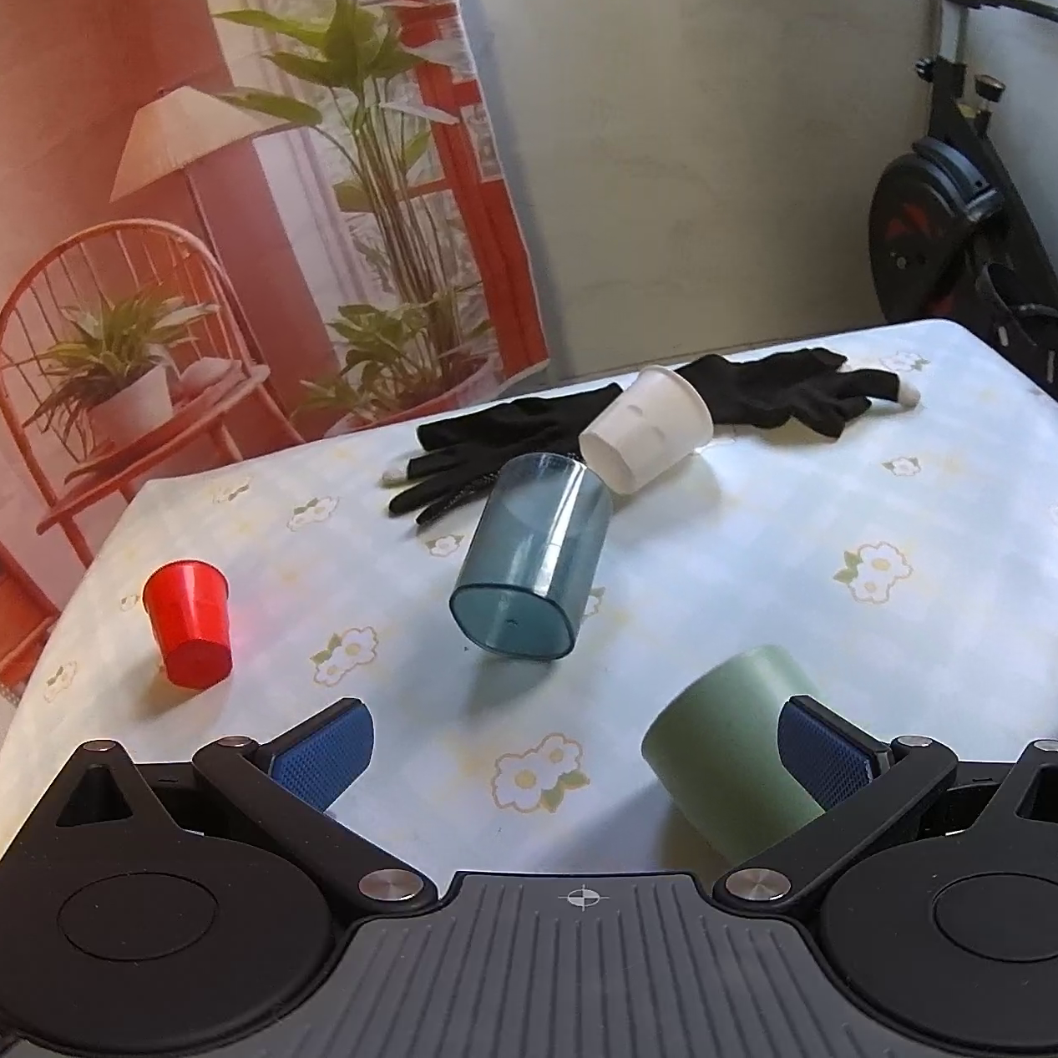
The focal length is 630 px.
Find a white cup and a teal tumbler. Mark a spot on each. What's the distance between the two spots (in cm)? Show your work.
White cup: pixel (657, 422), depth ~ 37.4 cm
Teal tumbler: pixel (528, 573), depth ~ 29.0 cm
Gap in the image plane ~ 11.5 cm
Depth gap = 37.4 - 29.0 = 8.4 cm
Straight-line distance = sqrt(gap in the image plane**2 + depth gap**2) = sqrt(11.5**2 + 8.4**2) = 14.2 cm
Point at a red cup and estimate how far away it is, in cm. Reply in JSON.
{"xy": [184, 596], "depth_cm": 34.5}
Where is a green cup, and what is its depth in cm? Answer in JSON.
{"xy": [709, 746], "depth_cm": 20.5}
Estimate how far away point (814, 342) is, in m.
0.51
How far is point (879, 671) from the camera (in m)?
0.28
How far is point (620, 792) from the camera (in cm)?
26.4
